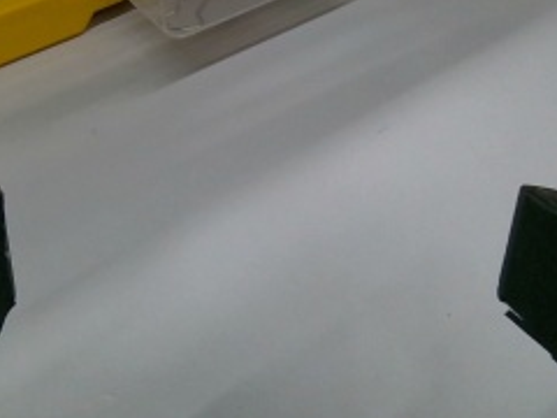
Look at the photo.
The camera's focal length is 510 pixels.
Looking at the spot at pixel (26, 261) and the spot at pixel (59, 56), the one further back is the spot at pixel (59, 56).
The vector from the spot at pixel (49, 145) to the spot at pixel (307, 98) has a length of ten centimetres.
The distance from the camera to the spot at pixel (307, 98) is twenty-one centimetres.
